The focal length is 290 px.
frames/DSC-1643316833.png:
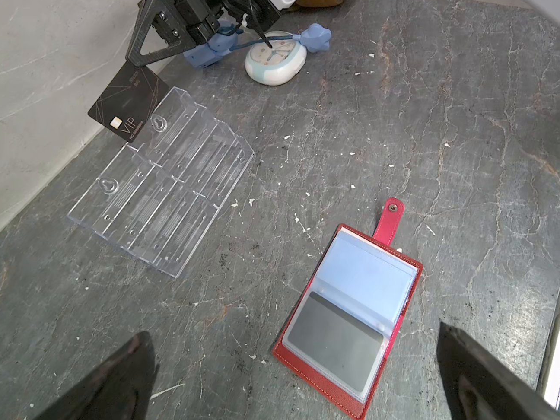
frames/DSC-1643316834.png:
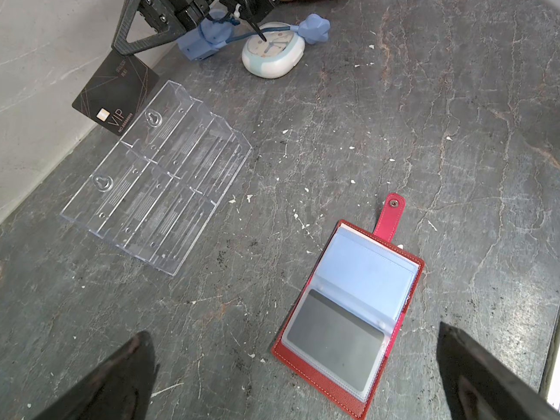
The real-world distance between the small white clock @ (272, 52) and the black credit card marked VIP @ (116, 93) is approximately 25.3 cm.
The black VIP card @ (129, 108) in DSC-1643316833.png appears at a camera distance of 35.4 cm.
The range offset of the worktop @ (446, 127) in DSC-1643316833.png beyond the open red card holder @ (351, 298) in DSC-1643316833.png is 6.5 cm.
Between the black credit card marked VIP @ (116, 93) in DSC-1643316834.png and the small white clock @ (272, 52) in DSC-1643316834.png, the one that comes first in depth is the black credit card marked VIP.
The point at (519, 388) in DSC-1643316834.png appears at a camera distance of 6.0 cm.
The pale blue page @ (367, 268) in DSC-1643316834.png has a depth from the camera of 32.0 cm.
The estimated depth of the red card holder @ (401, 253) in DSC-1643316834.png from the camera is 31.8 cm.
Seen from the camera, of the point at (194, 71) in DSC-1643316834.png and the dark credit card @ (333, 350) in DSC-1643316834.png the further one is the point at (194, 71) in DSC-1643316834.png.
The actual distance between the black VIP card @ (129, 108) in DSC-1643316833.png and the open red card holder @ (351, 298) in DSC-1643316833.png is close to 33.3 cm.
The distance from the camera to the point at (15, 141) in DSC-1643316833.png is 49.8 cm.
